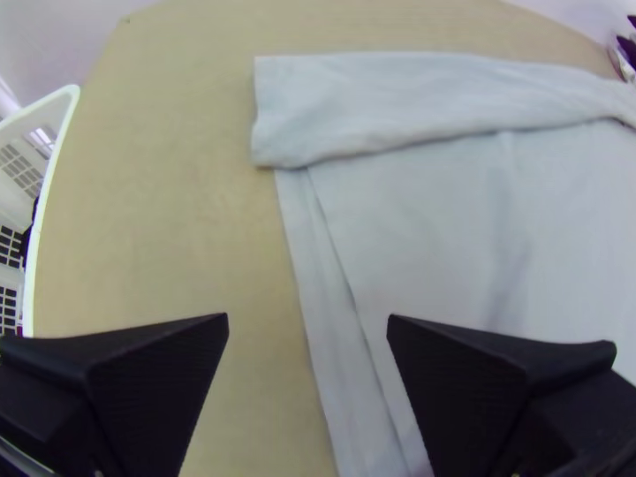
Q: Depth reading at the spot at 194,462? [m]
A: 0.151 metres
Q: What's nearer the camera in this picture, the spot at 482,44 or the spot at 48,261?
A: the spot at 48,261
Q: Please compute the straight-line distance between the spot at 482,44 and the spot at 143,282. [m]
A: 0.428 metres
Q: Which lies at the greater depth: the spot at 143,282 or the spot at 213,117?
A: the spot at 213,117
